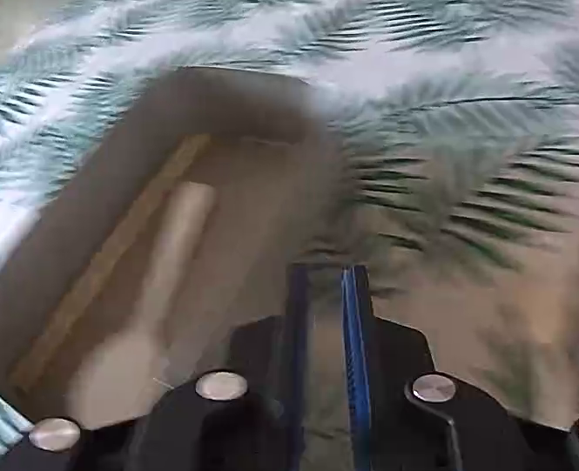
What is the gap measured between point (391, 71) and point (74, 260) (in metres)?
0.23

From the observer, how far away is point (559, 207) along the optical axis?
9.72 inches

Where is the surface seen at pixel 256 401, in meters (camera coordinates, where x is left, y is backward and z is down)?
(0.005, -0.083, 0.027)

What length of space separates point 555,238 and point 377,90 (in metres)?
0.15

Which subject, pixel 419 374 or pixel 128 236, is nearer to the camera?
pixel 419 374

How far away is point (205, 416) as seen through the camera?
0.254ft

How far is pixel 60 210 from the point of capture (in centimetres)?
26.1

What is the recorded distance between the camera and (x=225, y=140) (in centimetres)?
32.7

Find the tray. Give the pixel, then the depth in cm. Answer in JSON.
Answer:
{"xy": [49, 260], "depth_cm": 26.0}

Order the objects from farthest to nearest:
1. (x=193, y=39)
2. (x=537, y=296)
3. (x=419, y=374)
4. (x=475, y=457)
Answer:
(x=193, y=39) → (x=537, y=296) → (x=419, y=374) → (x=475, y=457)

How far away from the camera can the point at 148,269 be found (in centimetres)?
28.2

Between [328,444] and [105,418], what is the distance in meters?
0.10

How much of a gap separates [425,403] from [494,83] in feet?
0.93

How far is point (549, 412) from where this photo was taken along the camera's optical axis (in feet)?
0.63

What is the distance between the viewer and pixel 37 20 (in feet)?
1.80

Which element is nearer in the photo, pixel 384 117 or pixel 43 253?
pixel 43 253

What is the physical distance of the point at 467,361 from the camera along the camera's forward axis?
21.5 centimetres

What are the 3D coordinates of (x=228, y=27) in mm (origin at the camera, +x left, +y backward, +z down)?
(53, -425, -173)
